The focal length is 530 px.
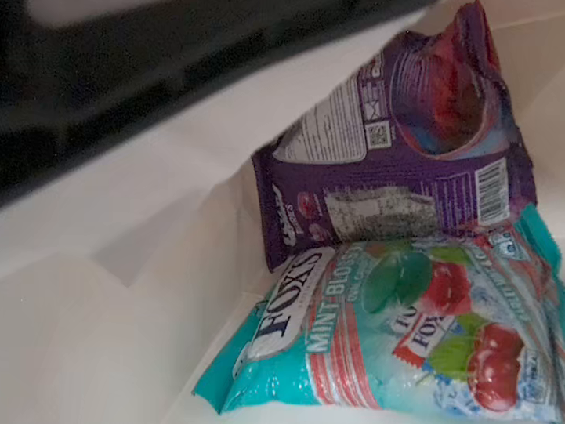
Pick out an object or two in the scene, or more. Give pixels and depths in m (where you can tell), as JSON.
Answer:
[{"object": "purple packet", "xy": [404, 154], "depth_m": 0.294}, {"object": "teal packet", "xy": [396, 341]}]

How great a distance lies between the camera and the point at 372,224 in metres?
0.308

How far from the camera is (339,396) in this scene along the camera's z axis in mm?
252

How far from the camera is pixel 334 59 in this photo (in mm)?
88

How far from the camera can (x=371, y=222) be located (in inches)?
12.13

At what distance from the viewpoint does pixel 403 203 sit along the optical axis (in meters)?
0.299

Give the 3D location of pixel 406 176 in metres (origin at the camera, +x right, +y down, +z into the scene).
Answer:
(0.070, -0.017, 0.296)

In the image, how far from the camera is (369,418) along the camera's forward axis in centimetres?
25.2

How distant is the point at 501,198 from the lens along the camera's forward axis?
11.26 inches

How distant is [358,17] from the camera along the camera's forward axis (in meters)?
0.080
